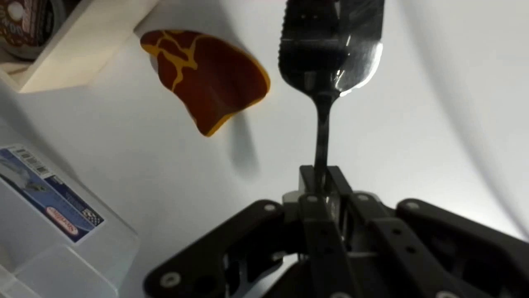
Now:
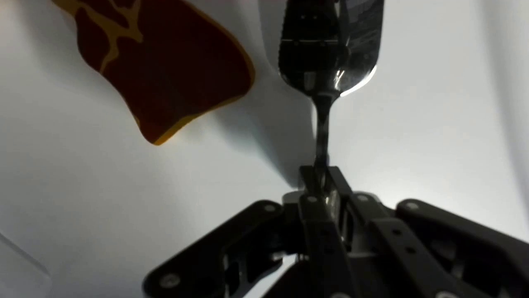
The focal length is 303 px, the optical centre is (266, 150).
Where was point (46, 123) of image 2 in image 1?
[138, 127]
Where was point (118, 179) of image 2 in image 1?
[183, 162]
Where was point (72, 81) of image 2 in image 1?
[154, 97]
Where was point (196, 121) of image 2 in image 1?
[232, 119]
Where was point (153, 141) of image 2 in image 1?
[205, 134]
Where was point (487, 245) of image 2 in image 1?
on the gripper
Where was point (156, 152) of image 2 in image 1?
[207, 142]
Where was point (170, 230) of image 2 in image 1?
[219, 199]
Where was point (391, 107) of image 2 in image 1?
[373, 99]
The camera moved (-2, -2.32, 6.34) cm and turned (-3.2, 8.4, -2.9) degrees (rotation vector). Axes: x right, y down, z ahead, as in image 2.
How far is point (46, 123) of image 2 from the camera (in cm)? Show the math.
Same point in image 1: (138, 127)
Lens distortion: small
With the camera's turn undone = (138, 127) rotated by (3.2, -8.4, 2.9) degrees = (83, 99)
Disparity in x = 83 - 46 = 37 px
Pixels from centre = 83 - 266 = -183 px
Depth = (focal length * move right - pixels from centre * move ahead) / disparity = (303 * (-2) - (-183) * 6.34) / 37 = (-606 - (-1160.22)) / 37 = 554.22 / 37 = 15.0 cm
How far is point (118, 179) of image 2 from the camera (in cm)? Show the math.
Same point in image 1: (183, 162)
Lens distortion: small
With the camera's turn undone = (183, 162) rotated by (3.2, -8.4, 2.9) degrees = (133, 140)
Disparity in y = 140 - 179 = -39 px
Pixels from centre = 140 - 150 = -10 px
Depth = (focal length * move down - pixels from centre * move ahead) / disparity = (303 * (-2.32) - (-10) * 6.34) / (-39) = (-702.96 - (-63.4)) / (-39) = -639.56 / (-39) = 16.4 cm
